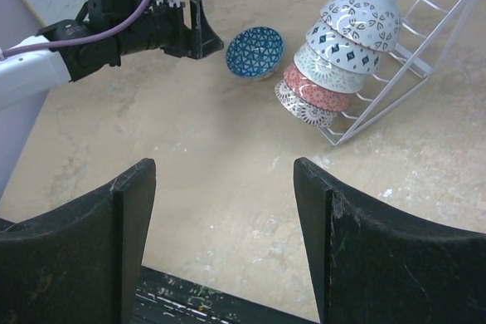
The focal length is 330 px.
camera depth of the white leaf-patterned bowl at (363, 12) ... 40.4 centimeters
lateral correction for the white leaf-patterned bowl at (363, 12) ... right 17.3 centimeters
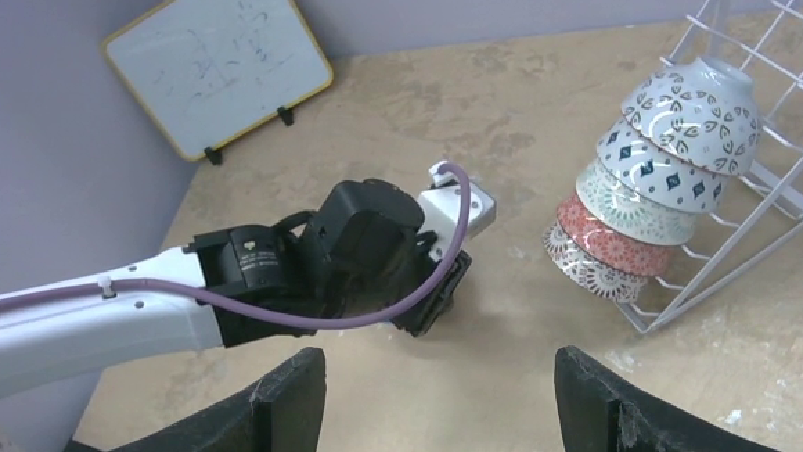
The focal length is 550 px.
camera depth of the white leaf-patterned bowl at (697, 110) ... 39.4 centimeters
lateral correction for the dish rack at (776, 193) ... right 26.9 centimeters
